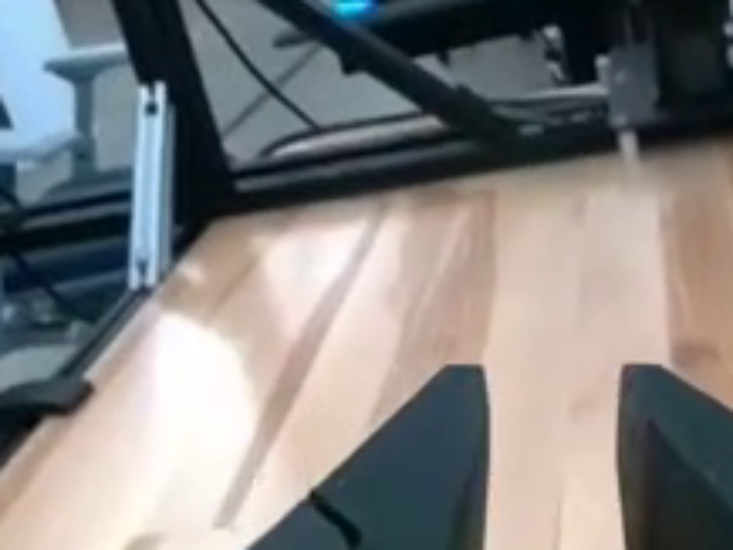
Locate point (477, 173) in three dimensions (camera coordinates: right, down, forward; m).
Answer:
(0.080, -0.072, 0.769)

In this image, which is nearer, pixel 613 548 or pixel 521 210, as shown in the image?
pixel 613 548

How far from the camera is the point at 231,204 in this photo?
826 mm

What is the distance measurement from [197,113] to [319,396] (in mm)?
338

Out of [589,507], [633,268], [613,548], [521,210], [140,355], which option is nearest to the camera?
[613,548]

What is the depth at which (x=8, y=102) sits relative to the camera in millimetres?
2454

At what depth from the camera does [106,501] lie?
49.3 cm

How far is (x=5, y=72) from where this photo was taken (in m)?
2.506

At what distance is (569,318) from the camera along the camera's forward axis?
536mm

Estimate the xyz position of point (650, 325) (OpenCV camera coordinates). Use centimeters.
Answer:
(13.3, 2.3, 50.7)

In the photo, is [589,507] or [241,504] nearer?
[589,507]

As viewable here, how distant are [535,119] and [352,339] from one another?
26.6 centimetres

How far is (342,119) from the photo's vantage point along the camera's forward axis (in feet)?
3.084

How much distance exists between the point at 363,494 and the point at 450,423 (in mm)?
15

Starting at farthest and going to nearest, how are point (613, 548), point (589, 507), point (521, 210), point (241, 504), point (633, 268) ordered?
point (521, 210) → point (633, 268) → point (241, 504) → point (589, 507) → point (613, 548)

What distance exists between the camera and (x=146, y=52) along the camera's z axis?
780mm

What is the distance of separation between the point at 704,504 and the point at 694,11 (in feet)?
2.219

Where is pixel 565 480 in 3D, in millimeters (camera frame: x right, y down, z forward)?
(77, 78, 418)

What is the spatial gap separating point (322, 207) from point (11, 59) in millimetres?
1940

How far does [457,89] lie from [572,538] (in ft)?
1.437

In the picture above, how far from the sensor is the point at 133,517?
475 mm

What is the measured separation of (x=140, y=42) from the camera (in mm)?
777
